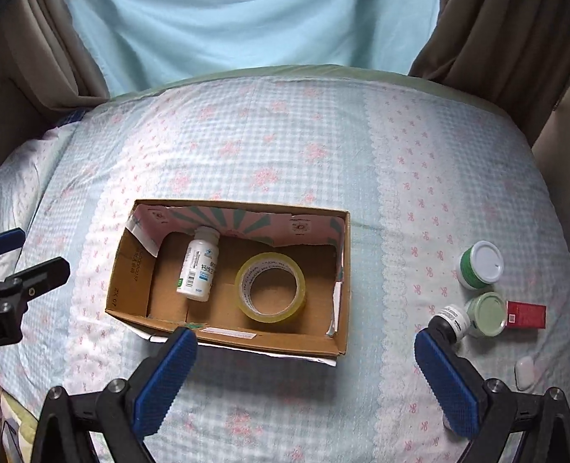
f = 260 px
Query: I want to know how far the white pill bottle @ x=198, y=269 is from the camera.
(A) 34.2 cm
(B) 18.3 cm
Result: A
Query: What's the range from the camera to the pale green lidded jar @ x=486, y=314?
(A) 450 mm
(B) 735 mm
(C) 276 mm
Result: C
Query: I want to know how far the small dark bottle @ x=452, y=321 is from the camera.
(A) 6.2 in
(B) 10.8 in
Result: B
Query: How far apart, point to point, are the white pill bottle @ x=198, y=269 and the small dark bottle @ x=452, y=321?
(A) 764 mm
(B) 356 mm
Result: B
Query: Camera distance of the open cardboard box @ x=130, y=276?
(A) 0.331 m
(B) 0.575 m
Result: A
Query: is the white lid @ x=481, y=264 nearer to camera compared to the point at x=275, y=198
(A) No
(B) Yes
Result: B
